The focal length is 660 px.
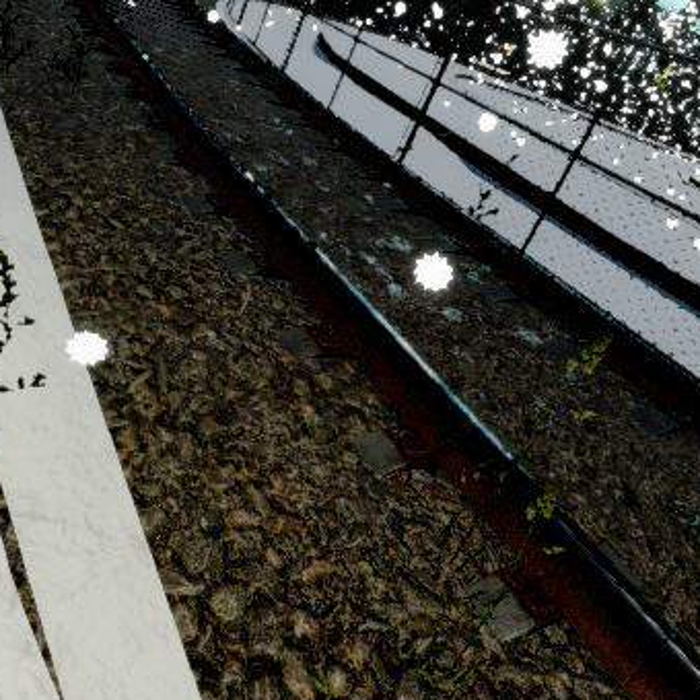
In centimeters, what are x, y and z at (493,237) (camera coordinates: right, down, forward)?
(108, -88, 500)

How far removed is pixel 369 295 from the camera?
3.69 m

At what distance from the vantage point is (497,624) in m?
2.08

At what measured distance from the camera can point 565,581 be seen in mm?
2240

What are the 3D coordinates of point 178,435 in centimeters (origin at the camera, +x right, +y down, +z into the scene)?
(-58, 27, 228)

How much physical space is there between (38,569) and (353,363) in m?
1.53

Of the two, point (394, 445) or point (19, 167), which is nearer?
point (394, 445)

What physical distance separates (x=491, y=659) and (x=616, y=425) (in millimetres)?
1967

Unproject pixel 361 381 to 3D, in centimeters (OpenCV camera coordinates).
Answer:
(4, 11, 286)

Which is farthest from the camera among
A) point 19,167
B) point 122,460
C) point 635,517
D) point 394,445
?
point 19,167

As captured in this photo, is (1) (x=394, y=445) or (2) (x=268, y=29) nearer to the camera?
(1) (x=394, y=445)

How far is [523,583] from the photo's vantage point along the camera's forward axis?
218 centimetres

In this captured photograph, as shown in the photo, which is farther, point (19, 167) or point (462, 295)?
point (462, 295)

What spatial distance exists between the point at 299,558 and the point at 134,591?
1.55 ft

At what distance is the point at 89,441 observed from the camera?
2.15 m

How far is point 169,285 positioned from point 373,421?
1.12 m

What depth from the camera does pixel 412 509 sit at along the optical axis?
91.9 inches

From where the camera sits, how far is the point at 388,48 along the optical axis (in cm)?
2556

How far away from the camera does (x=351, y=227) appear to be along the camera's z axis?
456 cm

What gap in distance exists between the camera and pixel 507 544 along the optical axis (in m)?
2.34

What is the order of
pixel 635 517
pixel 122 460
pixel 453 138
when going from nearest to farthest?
pixel 122 460 → pixel 635 517 → pixel 453 138

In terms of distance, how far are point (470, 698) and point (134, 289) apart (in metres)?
1.96

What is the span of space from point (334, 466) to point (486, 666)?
733 millimetres
